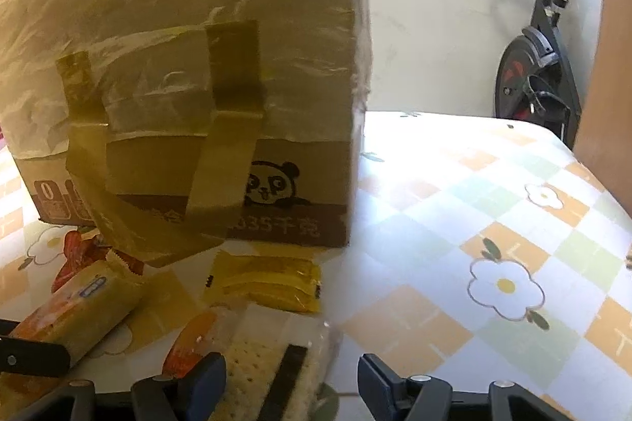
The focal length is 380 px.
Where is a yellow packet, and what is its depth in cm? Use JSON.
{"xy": [276, 282], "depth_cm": 22.0}
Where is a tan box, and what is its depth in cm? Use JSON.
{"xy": [137, 2], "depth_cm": 16.1}
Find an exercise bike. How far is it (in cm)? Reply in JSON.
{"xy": [534, 89], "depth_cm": 73.6}
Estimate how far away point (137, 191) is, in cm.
26.1
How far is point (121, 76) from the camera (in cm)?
19.6
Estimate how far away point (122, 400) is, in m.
0.084
